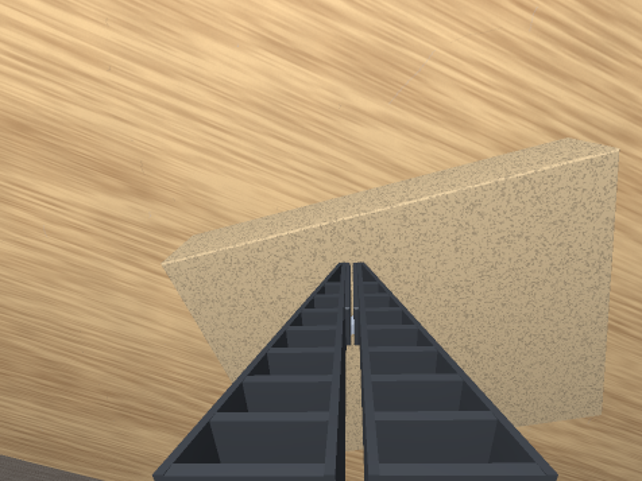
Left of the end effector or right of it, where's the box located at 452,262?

right

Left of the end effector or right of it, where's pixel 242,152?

left

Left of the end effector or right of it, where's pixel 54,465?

left

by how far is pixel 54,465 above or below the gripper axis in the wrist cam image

0.248 meters down

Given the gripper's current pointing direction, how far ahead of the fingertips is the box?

0.020 meters

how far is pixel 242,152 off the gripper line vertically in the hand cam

0.045 meters up

